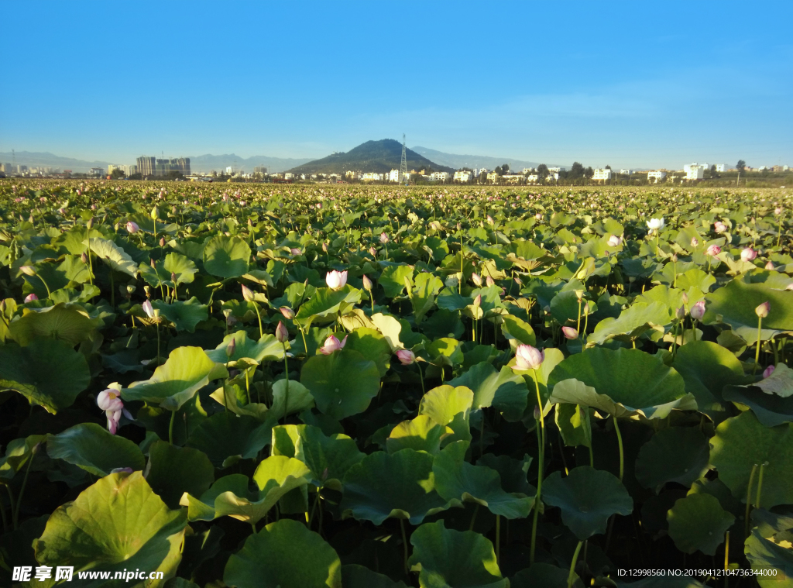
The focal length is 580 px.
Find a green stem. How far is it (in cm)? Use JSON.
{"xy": [620, 448], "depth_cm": 197.7}
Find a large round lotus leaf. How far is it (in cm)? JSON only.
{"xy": [114, 530], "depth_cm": 164.4}
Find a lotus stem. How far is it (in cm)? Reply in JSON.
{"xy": [749, 499], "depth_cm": 187.3}
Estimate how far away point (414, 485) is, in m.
1.864
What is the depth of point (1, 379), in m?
2.239
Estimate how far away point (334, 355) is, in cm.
242.1
